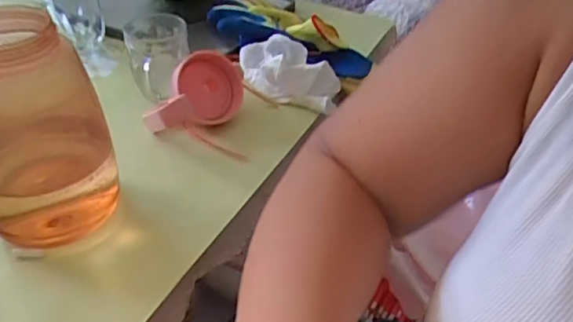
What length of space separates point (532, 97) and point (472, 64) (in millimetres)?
33

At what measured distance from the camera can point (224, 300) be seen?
838mm

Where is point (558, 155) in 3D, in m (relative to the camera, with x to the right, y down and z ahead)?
(0.122, -0.002, 0.249)

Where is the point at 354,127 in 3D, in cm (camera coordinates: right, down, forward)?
(4.2, -2.1, 34.5)

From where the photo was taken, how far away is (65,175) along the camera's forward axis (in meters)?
0.555

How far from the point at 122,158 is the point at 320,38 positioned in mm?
342

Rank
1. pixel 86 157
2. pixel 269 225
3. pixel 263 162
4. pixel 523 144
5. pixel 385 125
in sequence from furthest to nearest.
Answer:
pixel 263 162 > pixel 86 157 > pixel 269 225 > pixel 385 125 > pixel 523 144

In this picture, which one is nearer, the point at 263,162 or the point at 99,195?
the point at 99,195

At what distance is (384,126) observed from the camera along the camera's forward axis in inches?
12.87

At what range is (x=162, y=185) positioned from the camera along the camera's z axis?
57.3 centimetres

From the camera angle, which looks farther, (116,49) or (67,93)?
(116,49)

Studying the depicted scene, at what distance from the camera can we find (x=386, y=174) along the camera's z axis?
33.1 cm

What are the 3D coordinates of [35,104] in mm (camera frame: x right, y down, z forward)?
(-216, -48, 477)

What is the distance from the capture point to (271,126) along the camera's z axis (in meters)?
0.693

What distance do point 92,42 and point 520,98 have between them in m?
0.722

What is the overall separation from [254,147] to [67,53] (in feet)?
0.833

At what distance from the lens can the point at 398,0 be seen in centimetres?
130.4

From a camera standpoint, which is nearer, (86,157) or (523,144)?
(523,144)

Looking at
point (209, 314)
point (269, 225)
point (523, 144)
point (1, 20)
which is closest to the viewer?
point (523, 144)

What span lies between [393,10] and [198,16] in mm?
508

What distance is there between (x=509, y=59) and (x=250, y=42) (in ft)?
1.864

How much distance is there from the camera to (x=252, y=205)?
593mm

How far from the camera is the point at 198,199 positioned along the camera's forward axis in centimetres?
58.5
